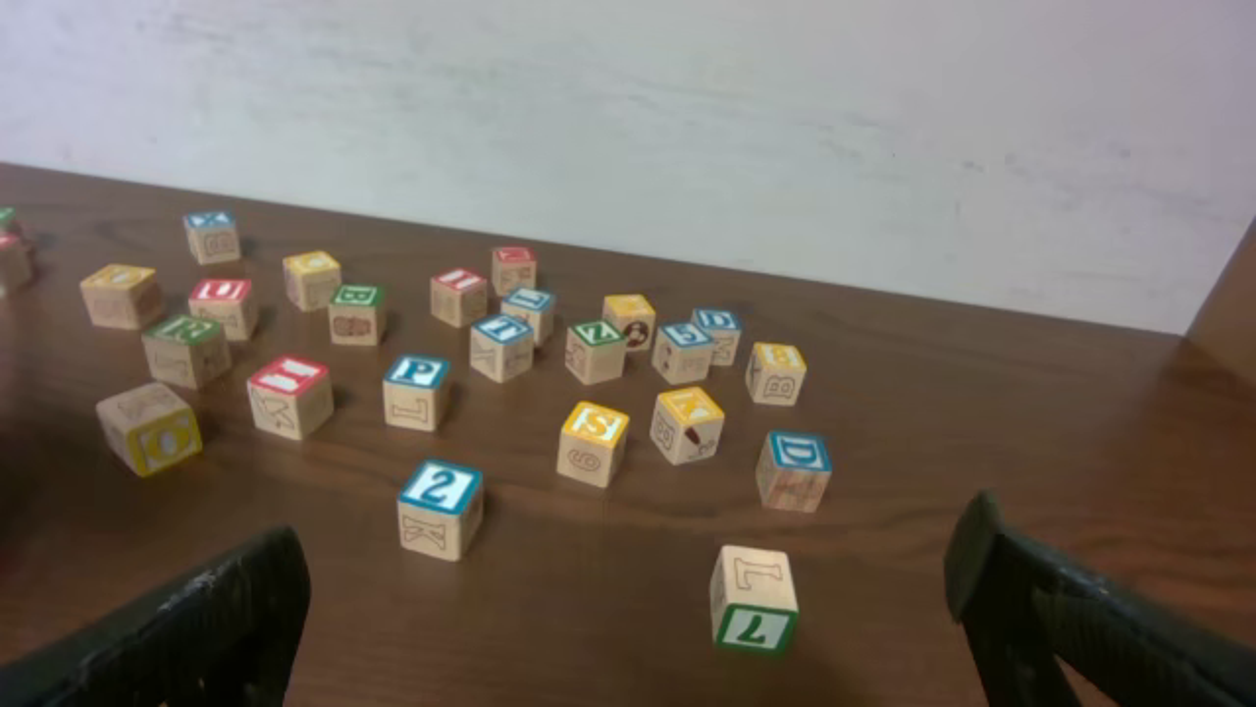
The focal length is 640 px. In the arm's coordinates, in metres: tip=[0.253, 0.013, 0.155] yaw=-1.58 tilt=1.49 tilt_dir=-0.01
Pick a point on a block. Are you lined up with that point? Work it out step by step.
Block: at (442, 493)
Spot straight below the gripper: below the image
Error right in the image ≈ -0.068 m
Error up in the image ≈ 0.149 m
Image right, in the arm's axes = (cos(yaw), sin(yaw)) = (cos(-1.58), sin(-1.58)) = (-0.009, -1.000)
Image up, in the arm's axes = (-sin(yaw), cos(yaw)) = (1.000, -0.009)
Move = error right * image right + error up * image up = -0.068 * (-0.009, -1.000) + 0.149 * (1.000, -0.009) = (0.150, 0.067) m
Goal = tip + move = (0.253, 0.013) + (0.150, 0.067) = (0.403, 0.080) m
Length of the move = sqrt(0.150^2 + 0.067^2) = 0.164 m
Lined up (within 0.02 m)? 0.164 >= 0.02, so no
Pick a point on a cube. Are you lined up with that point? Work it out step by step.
Cube: at (752, 580)
Spot straight below the gripper: below the image
Error right in the image ≈ 0.068 m
Error up in the image ≈ 0.121 m
Image right, in the arm's axes = (cos(yaw), sin(yaw)) = (cos(-1.58), sin(-1.58)) = (-0.009, -1.000)
Image up, in the arm's axes = (-sin(yaw), cos(yaw)) = (1.000, -0.009)
Move = error right * image right + error up * image up = 0.068 * (-0.009, -1.000) + 0.121 * (1.000, -0.009) = (0.120, -0.069) m
Goal = tip + move = (0.253, 0.013) + (0.120, -0.069) = (0.373, -0.056) m
Length of the move = sqrt(0.120^2 + (-0.069)^2) = 0.138 m
Lined up (within 0.02 m)? 0.138 >= 0.02, so no
